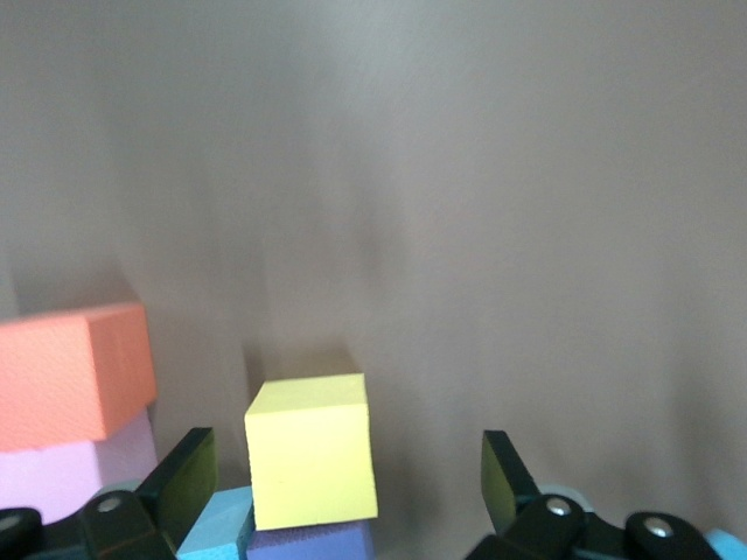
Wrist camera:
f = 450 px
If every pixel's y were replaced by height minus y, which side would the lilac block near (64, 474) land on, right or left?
left
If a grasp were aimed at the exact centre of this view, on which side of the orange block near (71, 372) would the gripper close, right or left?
right
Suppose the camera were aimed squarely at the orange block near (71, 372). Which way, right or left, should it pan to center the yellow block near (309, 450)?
right
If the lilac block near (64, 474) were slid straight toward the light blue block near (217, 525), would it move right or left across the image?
right
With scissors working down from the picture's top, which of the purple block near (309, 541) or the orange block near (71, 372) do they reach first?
the orange block
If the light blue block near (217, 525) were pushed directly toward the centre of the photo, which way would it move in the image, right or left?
right
